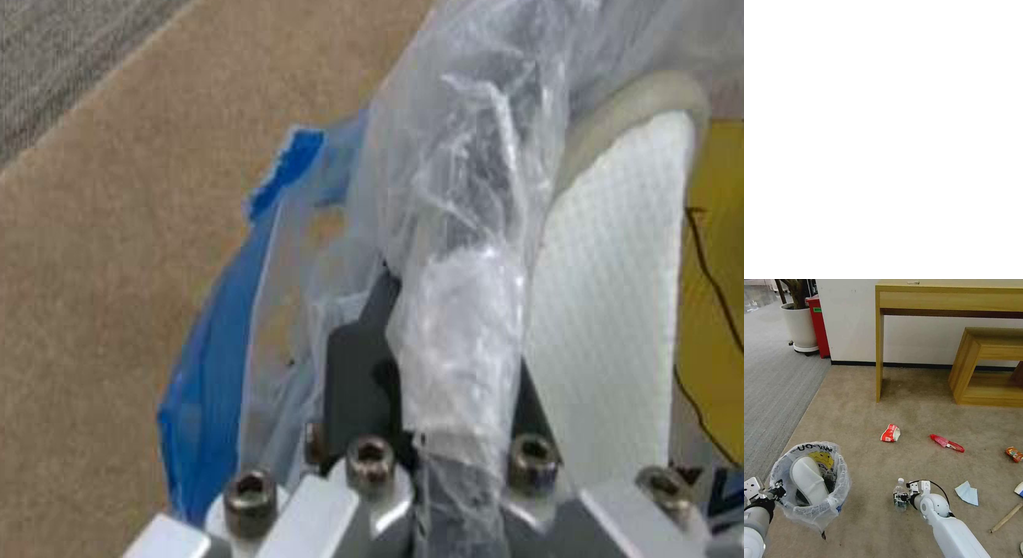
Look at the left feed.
nearer of the trash bin at (507, 58) and the white slipper at (603, 304): The trash bin.
the point at (504, 154) vs the point at (600, 296) farther: The point at (600, 296).
the point at (287, 53) to the point at (418, 309) depth separation: 19 inches.
depth of the point at (710, 229): 8 inches.
nearer item, the point at (52, 455) vs the point at (209, 76): The point at (52, 455).
